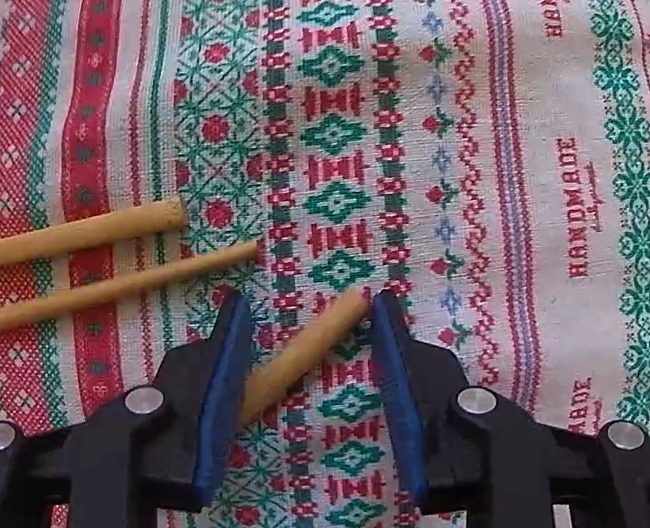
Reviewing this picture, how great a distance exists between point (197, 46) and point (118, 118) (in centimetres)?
2.5

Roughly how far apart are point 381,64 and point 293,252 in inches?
1.86

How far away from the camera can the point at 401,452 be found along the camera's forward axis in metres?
0.079

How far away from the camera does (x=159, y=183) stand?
108 millimetres

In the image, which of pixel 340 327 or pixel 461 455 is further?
pixel 340 327

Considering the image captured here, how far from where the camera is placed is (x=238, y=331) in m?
0.100

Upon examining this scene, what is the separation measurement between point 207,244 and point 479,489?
0.076 meters

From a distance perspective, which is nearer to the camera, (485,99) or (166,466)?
(166,466)

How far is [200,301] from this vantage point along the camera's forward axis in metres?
0.112

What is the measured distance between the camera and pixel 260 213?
0.361 feet

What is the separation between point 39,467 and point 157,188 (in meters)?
0.066

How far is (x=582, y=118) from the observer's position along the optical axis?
110 mm

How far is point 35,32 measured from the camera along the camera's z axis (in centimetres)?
10.6

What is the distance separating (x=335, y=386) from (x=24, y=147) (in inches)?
3.76

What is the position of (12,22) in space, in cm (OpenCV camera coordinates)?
(-8.7, -6.3, 10.5)

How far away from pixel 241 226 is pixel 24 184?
2.21 inches

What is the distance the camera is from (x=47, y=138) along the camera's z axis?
10.5 cm

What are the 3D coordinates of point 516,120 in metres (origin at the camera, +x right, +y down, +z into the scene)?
(0.046, -0.033, 0.109)

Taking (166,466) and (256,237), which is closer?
(166,466)

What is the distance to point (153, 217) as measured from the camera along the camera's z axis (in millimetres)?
107

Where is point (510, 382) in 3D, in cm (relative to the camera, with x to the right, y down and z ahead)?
(4.4, 2.9, 11.1)
